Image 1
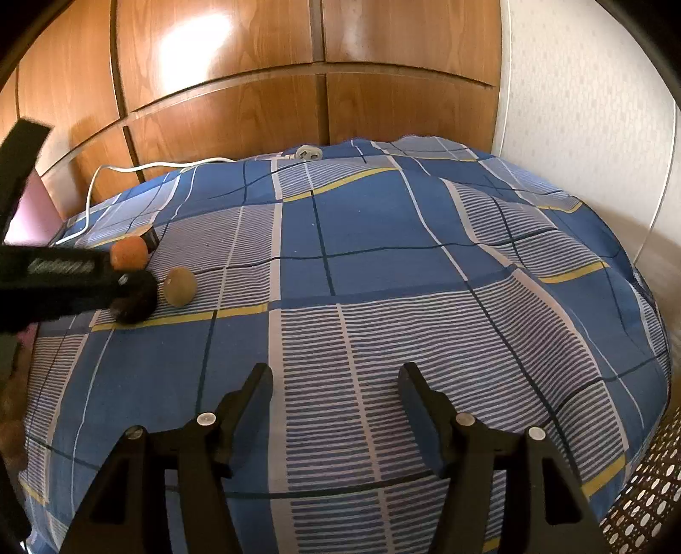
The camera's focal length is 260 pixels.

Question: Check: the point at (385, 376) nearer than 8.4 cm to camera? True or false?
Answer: false

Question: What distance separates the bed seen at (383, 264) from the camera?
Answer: I'd estimate 18.5 cm.

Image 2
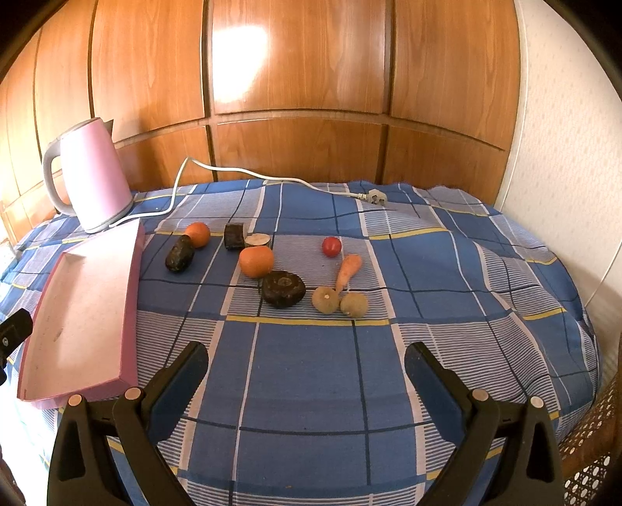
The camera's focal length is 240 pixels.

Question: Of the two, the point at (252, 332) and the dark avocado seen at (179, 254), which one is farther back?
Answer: The dark avocado seen at (179, 254), it's more distant.

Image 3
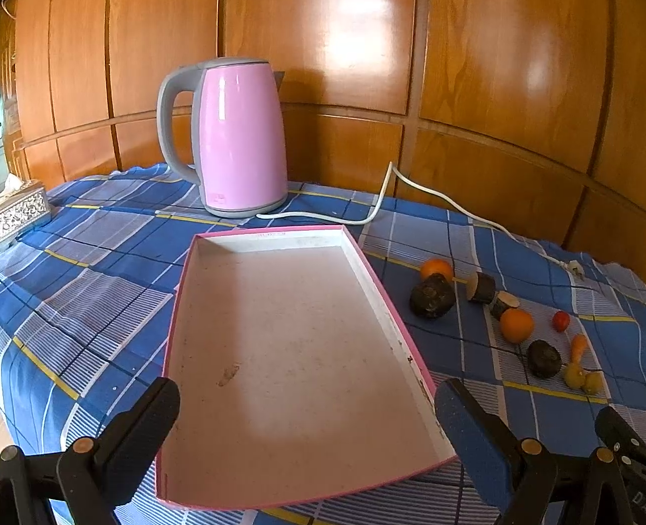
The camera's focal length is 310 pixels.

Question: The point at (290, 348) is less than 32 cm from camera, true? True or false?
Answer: true

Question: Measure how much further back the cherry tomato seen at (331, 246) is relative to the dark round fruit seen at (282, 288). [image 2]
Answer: Close to 6.5 cm.

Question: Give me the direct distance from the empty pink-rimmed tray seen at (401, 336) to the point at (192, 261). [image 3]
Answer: Approximately 23.4 cm.

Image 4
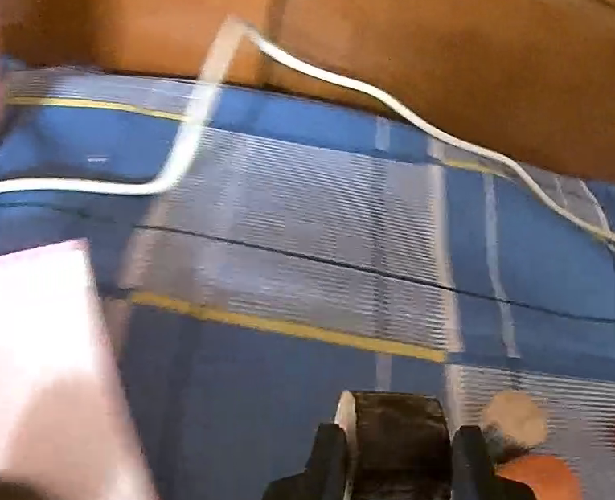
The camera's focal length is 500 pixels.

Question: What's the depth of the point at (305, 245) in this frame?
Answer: That's 28.3 cm.

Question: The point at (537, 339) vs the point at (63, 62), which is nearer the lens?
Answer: The point at (537, 339) is nearer.

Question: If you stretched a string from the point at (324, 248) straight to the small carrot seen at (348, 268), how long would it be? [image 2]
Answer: Approximately 4.9 cm.

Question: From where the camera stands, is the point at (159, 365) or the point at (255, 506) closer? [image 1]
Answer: Should be the point at (255, 506).

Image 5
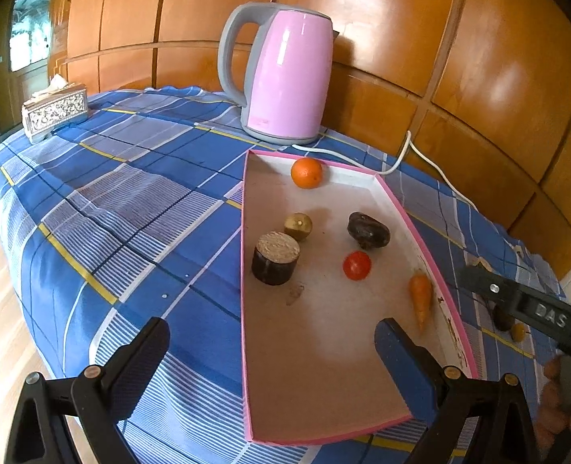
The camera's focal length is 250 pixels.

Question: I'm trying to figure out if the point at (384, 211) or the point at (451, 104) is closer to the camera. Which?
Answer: The point at (384, 211), it seems.

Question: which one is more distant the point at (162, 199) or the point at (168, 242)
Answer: The point at (162, 199) sits farther back.

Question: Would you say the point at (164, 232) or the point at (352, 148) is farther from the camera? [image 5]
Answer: The point at (352, 148) sits farther back.

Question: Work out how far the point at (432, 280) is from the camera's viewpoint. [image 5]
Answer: Estimated at 21.3 cm.

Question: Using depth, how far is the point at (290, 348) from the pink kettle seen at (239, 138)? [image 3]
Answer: Somewhere around 30.2 cm.

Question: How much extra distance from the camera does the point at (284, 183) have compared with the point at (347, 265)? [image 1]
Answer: About 9.0 cm.

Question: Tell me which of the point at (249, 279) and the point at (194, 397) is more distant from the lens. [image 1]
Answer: The point at (249, 279) is the farther one.

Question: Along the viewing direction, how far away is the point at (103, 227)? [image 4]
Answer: Around 26.0 cm.

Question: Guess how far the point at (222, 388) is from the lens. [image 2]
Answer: That's 17.0 cm.

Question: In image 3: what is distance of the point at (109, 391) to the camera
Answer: About 19.1 cm from the camera.

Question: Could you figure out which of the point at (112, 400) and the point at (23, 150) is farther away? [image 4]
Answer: The point at (23, 150) is further.

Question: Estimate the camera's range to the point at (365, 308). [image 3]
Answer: Somewhere near 30.0 cm.

